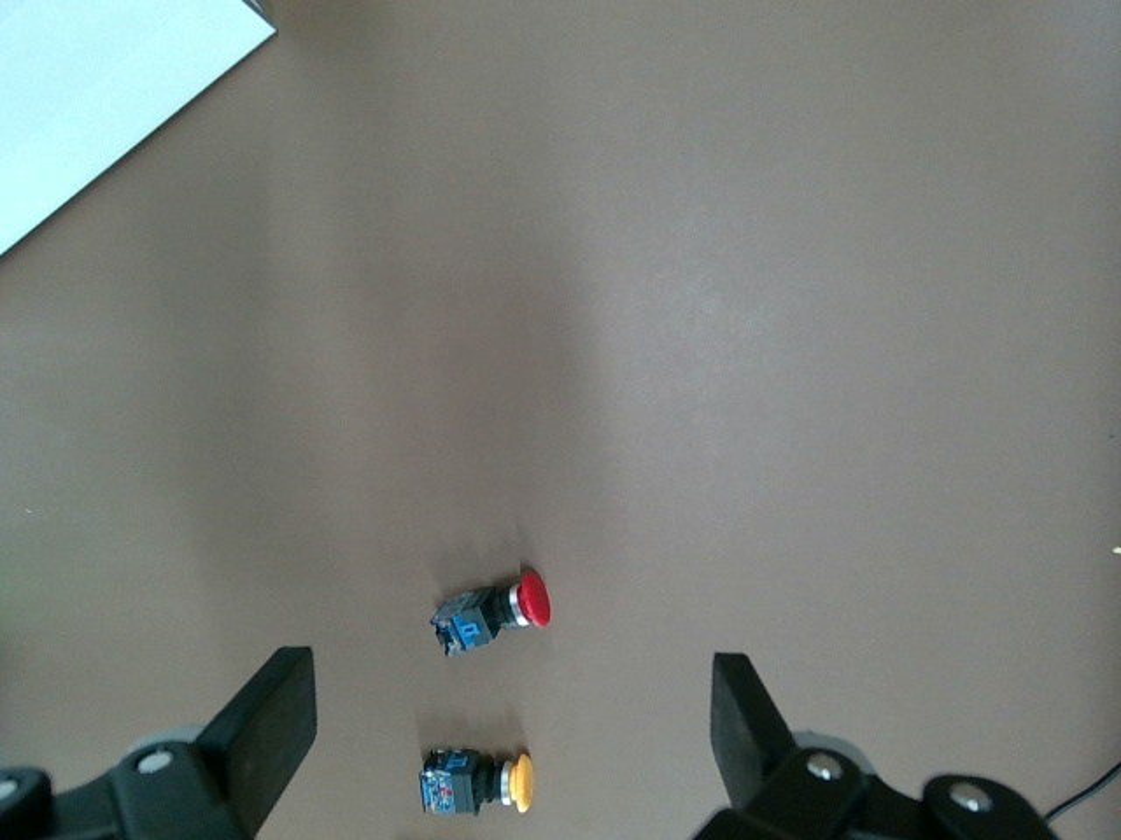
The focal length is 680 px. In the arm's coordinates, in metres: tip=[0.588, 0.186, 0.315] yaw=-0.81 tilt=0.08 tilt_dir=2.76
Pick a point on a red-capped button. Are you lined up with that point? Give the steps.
Red-capped button: pixel (501, 611)
Where the gripper would land: (577, 440)
Gap right in the image ≈ -0.052 m
Gap up in the image ≈ -0.116 m
Image right, in the arm's axes = (cos(yaw), sin(yaw)) = (cos(-0.81), sin(-0.81)) = (0.689, -0.724)
Image up, in the arm's axes = (-sin(yaw), cos(yaw)) = (0.724, 0.689)
Move = gap right × image right + gap up × image up = -0.052 × (0.689, -0.724) + (-0.116) × (0.724, 0.689) = (-0.120, -0.042) m
New position = tip + move = (0.588, 0.186) + (-0.120, -0.042) = (0.468, 0.144) m
Length of the move = √((-0.120)² + (-0.042)²) = 0.127 m
Lined up (within 0.02 m)? 0.127 ≥ 0.02, so no
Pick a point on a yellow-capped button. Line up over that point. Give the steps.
Yellow-capped button: pixel (475, 784)
Where the gripper would land: (577, 440)
Gap right in the image ≈ -0.077 m
Gap up in the image ≈ -0.257 m
Image right, in the arm's axes = (cos(yaw), sin(yaw)) = (cos(-0.81), sin(-0.81)) = (0.689, -0.724)
Image up, in the arm's axes = (-sin(yaw), cos(yaw)) = (0.724, 0.689)
Move = gap right × image right + gap up × image up = -0.077 × (0.689, -0.724) + (-0.257) × (0.724, 0.689) = (-0.239, -0.121) m
New position = tip + move = (0.588, 0.186) + (-0.239, -0.121) = (0.349, 0.065) m
Length of the move = √((-0.239)² + (-0.121)²) = 0.268 m
Lined up before the move (within 0.02 m)? 0.268 ≥ 0.02, so no
